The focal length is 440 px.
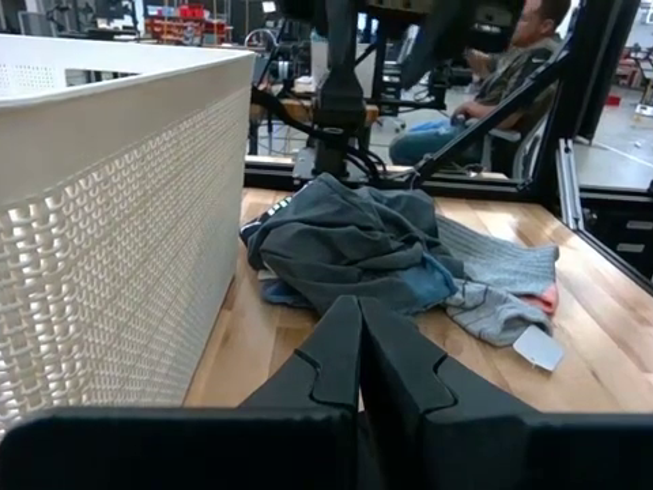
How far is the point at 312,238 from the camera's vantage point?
0.411m

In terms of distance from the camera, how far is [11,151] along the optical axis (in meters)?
0.107

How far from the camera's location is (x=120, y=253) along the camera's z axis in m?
0.166

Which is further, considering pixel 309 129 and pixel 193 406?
pixel 309 129

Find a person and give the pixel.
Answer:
[493,94]

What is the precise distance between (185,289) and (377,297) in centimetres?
18.1

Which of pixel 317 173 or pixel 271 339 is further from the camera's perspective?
pixel 317 173

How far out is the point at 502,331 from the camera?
1.294ft

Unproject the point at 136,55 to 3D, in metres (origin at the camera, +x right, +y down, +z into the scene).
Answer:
(-0.180, -0.180, 0.413)

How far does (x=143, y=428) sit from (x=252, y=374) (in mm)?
300

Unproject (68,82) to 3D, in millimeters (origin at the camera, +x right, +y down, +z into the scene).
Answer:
(-253, -160, 425)

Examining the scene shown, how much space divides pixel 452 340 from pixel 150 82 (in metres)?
0.313

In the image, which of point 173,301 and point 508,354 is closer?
point 173,301

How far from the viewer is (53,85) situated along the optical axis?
425mm

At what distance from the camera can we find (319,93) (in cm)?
68.5

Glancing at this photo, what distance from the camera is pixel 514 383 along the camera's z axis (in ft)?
1.150

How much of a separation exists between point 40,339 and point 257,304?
278 millimetres

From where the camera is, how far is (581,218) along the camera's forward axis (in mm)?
689
